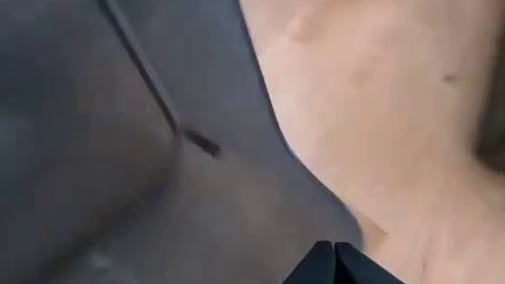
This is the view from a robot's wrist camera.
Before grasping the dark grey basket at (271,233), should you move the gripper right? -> no
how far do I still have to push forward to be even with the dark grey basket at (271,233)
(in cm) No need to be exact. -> 5
